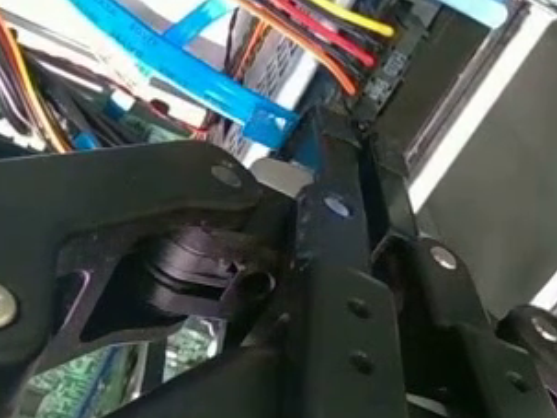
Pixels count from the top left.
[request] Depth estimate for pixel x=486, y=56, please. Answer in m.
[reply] Roughly 0.165 m.
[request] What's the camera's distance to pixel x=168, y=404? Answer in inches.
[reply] Maybe 2.9 in.
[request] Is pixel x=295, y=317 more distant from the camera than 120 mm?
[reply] no
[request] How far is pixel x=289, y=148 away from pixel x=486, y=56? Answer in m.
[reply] approx 0.051 m
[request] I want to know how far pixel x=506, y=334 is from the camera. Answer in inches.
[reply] Close to 4.6 in.
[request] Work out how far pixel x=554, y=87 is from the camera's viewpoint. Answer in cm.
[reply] That's 24.6 cm.
